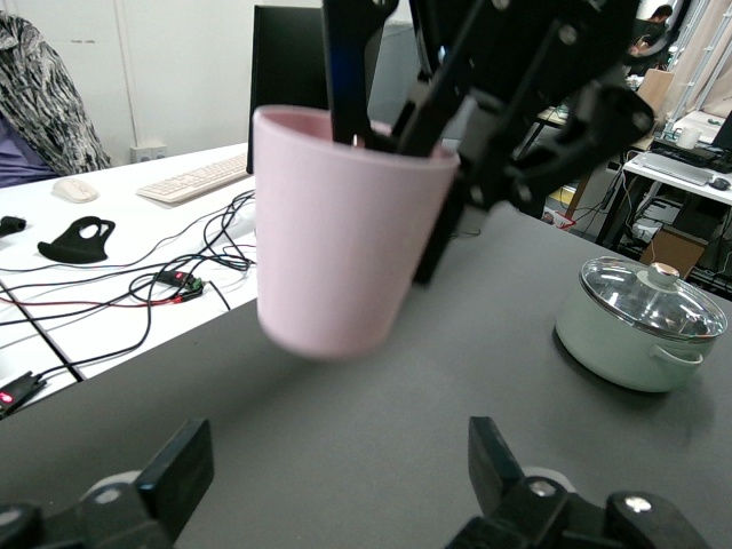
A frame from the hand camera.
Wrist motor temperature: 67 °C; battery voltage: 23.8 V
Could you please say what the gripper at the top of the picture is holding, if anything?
A pink cup
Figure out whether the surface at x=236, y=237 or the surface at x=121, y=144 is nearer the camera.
The surface at x=236, y=237.
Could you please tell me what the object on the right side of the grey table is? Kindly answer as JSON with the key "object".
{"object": "pot with a glass lid"}
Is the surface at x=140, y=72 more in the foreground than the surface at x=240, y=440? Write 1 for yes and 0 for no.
0
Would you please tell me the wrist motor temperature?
67 °C
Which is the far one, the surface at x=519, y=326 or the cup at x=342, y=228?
The surface at x=519, y=326.
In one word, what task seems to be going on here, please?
Lifting
